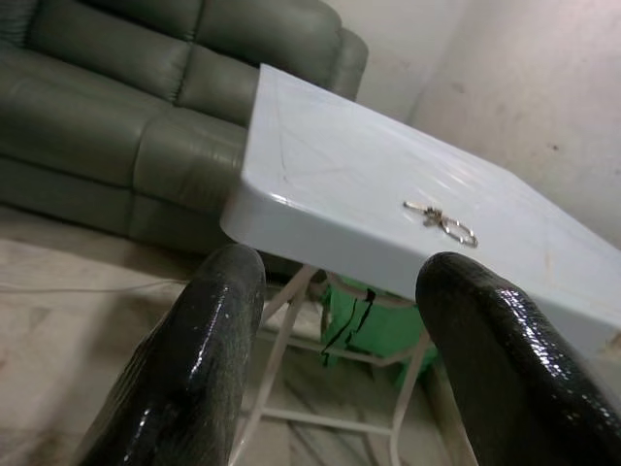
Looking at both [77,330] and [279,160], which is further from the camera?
[77,330]

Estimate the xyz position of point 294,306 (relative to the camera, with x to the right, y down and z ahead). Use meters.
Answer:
(-0.043, 0.151, 0.808)

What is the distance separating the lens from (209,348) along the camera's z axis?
61 mm

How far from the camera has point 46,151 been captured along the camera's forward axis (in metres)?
0.966

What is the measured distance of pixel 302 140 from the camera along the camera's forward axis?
1.525 feet

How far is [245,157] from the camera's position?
343 mm

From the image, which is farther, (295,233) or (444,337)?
(295,233)

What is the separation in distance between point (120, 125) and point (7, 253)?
45.4 centimetres

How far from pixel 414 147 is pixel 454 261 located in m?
0.708

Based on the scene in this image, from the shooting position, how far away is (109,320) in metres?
0.994

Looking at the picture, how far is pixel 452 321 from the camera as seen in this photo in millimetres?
84

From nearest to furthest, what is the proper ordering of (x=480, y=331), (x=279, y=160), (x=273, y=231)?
(x=480, y=331)
(x=273, y=231)
(x=279, y=160)

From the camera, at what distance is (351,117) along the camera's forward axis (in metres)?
0.739

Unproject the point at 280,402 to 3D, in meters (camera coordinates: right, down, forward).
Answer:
(-0.089, 0.437, 1.006)

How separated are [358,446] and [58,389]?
72.2cm

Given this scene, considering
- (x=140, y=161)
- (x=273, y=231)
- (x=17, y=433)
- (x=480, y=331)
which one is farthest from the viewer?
(x=140, y=161)

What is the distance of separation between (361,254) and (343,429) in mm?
873

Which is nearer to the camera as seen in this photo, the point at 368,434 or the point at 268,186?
the point at 268,186

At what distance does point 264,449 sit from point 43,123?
0.929 metres

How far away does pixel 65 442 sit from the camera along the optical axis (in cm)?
81.2

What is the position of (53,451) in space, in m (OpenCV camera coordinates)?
(-0.537, 0.449, 0.798)

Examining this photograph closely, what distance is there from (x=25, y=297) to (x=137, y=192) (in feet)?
1.220

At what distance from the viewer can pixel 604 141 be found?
980mm
